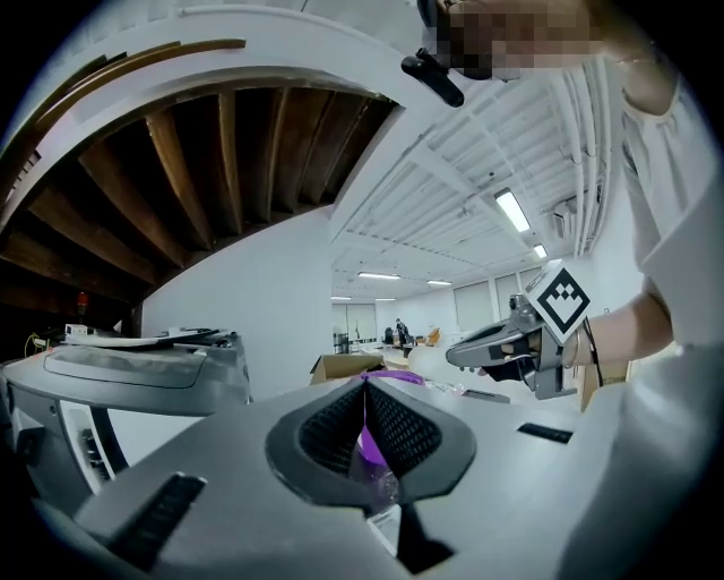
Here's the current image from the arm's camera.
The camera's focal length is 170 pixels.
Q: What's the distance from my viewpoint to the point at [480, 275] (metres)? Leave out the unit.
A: 4.36
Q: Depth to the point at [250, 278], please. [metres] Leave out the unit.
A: 1.38
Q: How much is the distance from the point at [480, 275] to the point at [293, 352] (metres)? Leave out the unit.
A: 5.12
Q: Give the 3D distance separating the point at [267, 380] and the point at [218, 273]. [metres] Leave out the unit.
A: 1.04
